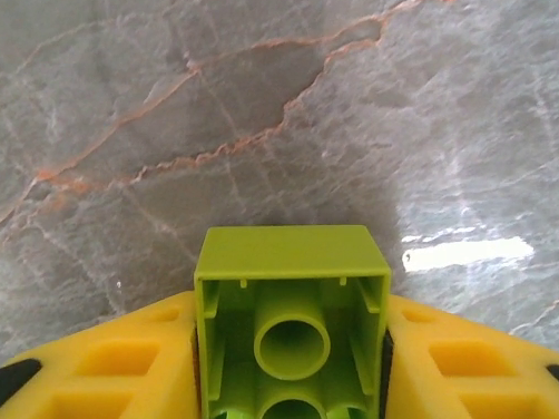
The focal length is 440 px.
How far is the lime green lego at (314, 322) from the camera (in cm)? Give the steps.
Actual span ~ 3.2 cm
Edge pixels: (197, 322), (385, 322)
Span in pixels = 385 - 197 = 188 px
Depth = focal length * actual span / span in pixels = 440 * 3.2 / 188 = 7.5 cm
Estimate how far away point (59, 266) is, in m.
0.091
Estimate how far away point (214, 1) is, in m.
0.081
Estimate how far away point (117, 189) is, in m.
0.088
